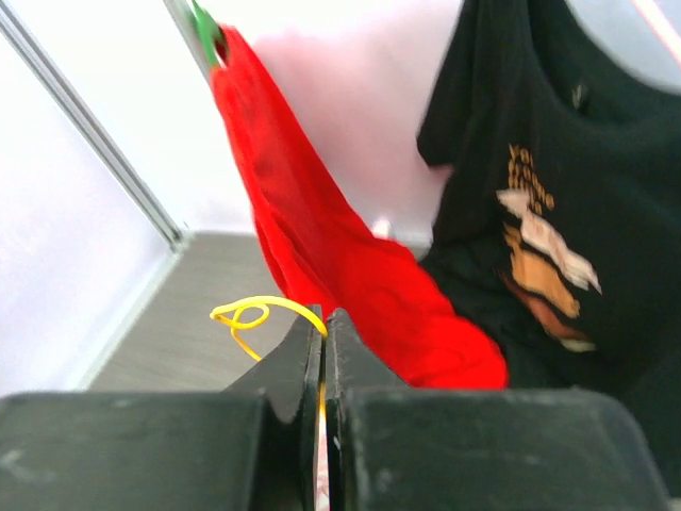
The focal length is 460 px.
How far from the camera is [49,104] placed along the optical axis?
2.577 ft

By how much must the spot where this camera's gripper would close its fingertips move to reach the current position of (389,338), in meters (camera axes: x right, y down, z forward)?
(0.073, 0.093, 0.480)

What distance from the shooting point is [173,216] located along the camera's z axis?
1.005 meters

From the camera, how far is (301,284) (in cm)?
33.5

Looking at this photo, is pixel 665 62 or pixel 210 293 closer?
pixel 665 62

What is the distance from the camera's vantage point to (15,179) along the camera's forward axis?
74.3 centimetres

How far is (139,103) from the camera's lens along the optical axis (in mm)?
778

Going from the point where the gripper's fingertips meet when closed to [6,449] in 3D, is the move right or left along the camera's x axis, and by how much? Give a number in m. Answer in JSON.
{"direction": "left", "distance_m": 0.017}

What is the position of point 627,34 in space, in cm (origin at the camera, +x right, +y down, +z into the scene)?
(27.9, -21.5, 45.1)

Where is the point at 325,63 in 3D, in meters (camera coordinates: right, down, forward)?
(-0.021, -0.256, 0.614)

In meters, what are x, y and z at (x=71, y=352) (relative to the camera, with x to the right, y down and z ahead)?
(-0.505, 0.183, 0.848)

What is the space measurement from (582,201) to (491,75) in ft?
0.593

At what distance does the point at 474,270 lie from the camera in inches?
25.61

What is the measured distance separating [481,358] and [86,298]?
0.731m

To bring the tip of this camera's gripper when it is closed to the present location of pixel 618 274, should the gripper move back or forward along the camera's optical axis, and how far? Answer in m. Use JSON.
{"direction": "forward", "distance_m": 0.189}

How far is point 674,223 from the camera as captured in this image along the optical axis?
0.266 m

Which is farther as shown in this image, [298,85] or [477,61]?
[298,85]

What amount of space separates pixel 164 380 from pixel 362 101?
0.531 m

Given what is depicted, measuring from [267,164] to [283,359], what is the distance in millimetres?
301

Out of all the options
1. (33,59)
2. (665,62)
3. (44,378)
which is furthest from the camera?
(44,378)

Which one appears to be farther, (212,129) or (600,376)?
(212,129)

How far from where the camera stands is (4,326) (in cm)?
74.2

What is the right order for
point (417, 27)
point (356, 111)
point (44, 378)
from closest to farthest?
point (417, 27)
point (356, 111)
point (44, 378)

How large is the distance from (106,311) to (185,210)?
10.20 inches

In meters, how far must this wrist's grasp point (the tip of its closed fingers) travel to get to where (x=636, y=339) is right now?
0.297

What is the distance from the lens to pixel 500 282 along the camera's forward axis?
62.8cm

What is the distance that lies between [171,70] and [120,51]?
0.090 metres
